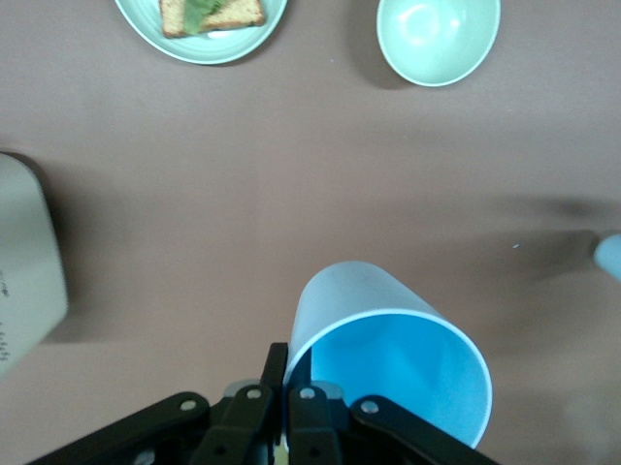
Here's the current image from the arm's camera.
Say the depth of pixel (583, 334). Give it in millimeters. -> 635 mm, roughly.
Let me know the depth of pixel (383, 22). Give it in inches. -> It's 16.6 in away.
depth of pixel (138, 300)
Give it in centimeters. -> I'd estimate 55.8 cm.
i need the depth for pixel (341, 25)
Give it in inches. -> Close to 17.8 in.
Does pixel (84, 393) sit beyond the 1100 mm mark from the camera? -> nope
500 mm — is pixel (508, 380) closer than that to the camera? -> nope
